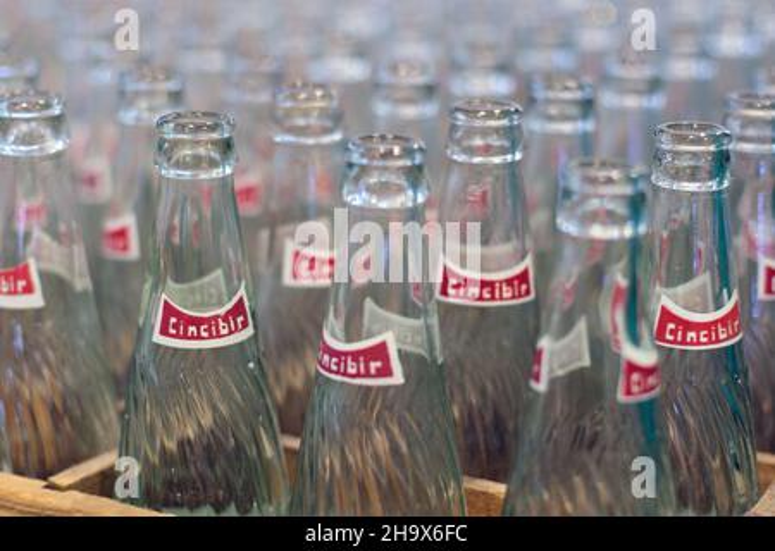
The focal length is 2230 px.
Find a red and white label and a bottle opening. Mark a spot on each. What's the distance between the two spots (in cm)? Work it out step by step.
Red and white label: pixel (204, 324), depth ≈ 76.6 cm
Bottle opening: pixel (195, 145), depth ≈ 75.7 cm
Offset across the image ≈ 6.1 cm
Depth offset = 76.6 − 75.7 = 0.9 cm
Total distance = √(offset across the image² + depth offset²) = √(6.1² + 0.9²) = 6.2 cm
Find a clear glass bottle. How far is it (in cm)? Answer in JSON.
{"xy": [198, 343], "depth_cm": 76.8}
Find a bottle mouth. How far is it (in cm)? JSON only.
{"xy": [605, 178], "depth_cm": 69.4}
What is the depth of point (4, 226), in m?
0.829
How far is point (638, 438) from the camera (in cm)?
72.0
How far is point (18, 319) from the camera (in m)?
0.829
